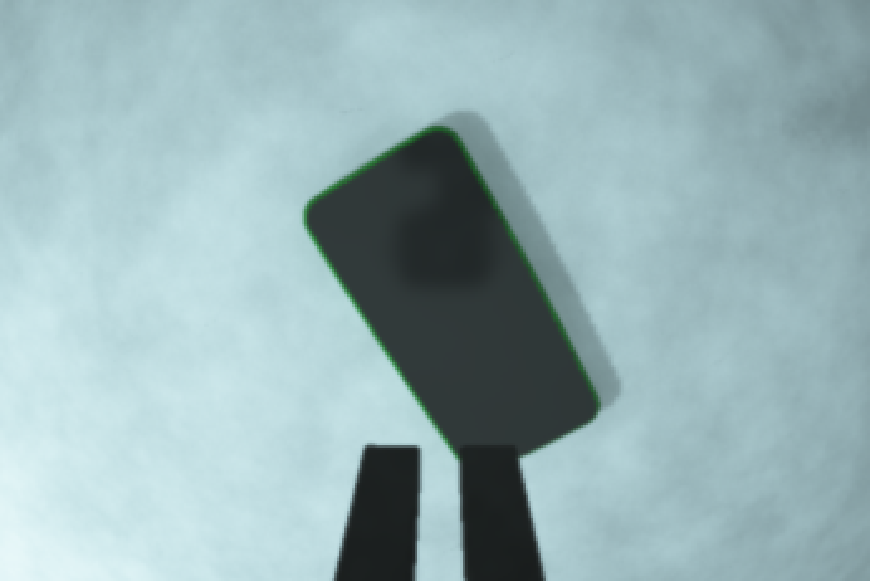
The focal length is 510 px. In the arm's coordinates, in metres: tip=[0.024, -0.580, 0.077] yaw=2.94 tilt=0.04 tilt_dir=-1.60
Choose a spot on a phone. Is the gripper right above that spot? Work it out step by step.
Phone: at (451, 295)
Where the gripper would land: (442, 331)
Error right in the picture ≈ 0.003 m
Error up in the picture ≈ 0.015 m
Picture right, in the arm's axes = (cos(yaw), sin(yaw)) = (cos(2.94), sin(2.94)) = (-0.980, 0.200)
Picture up, in the arm's axes = (-sin(yaw), cos(yaw)) = (-0.200, -0.980)
Move = error right × picture right + error up × picture up = 0.003 × (-0.980, 0.200) + 0.015 × (-0.200, -0.980) = (-0.006, -0.014) m
Goal = tip + move = (0.024, -0.580) + (-0.006, -0.014) = (0.018, -0.594) m
Distance to move = √((-0.006)² + (-0.014)²) = 0.015 m
Lined up (within 0.02 m)? 0.015 < 0.02, so yes
